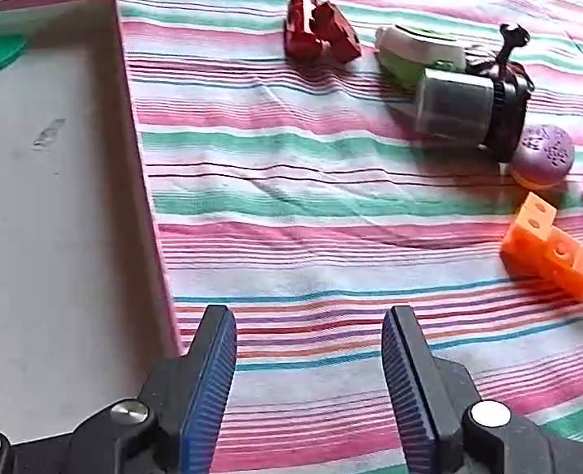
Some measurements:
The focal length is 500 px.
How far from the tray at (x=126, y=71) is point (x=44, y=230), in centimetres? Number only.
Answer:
8.9
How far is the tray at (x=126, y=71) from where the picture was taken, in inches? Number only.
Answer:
9.1
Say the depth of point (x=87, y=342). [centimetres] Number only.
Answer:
17.6
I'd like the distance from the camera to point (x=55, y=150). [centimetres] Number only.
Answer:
22.9
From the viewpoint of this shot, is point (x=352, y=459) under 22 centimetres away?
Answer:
Yes
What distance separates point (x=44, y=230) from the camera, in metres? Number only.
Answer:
0.202
